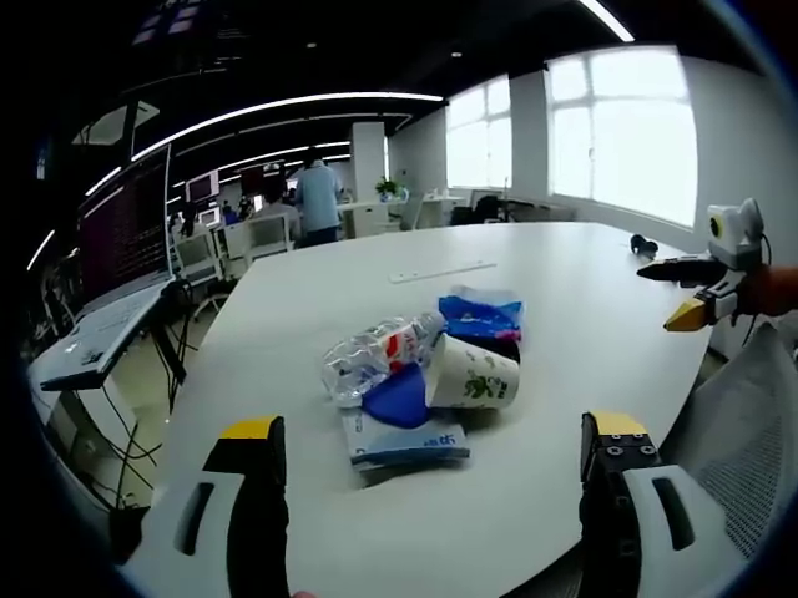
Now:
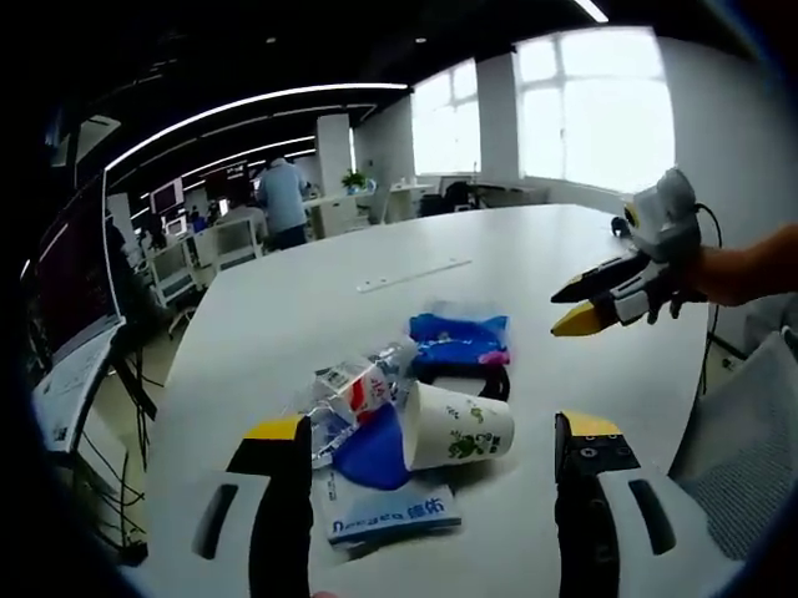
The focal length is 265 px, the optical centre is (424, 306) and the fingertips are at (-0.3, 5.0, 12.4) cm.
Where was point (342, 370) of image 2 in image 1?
[381, 326]
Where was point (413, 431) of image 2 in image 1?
[435, 374]
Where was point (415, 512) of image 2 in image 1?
[430, 444]
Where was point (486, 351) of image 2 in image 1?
[502, 329]
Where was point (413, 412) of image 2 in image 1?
[437, 358]
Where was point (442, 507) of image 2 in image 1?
[454, 441]
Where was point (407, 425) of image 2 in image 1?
[430, 374]
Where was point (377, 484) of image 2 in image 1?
[398, 421]
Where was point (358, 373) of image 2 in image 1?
[395, 329]
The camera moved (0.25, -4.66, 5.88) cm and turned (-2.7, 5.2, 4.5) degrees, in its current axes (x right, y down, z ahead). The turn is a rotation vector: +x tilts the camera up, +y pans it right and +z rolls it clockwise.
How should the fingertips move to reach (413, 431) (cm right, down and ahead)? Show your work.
Same point in image 1: (435, 374)
Lens distortion: too large to triangulate
Estimated depth ≈ 19.9 cm
Right of the camera ≈ -0.9 cm
Down from the camera ≈ 10.2 cm
From the fingertips = (right, down, depth) − fingertips = (-0.9, 10.2, 19.9) − (-0.3, 5.0, 12.4) = (-0.6, 5.2, 7.5) cm
Would closing now pinch that exact spot? no
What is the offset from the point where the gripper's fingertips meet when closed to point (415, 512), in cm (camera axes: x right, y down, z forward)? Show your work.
Same point in image 1: (430, 444)
Lens distortion: too large to triangulate
Estimated depth ≈ 15.8 cm
Right of the camera ≈ -0.7 cm
Down from the camera ≈ 15.8 cm
From the fingertips = (right, down, depth) − fingertips = (-0.7, 15.8, 15.8) − (-0.3, 5.0, 12.4) = (-0.4, 10.8, 3.4) cm
Would closing now pinch that exact spot? no
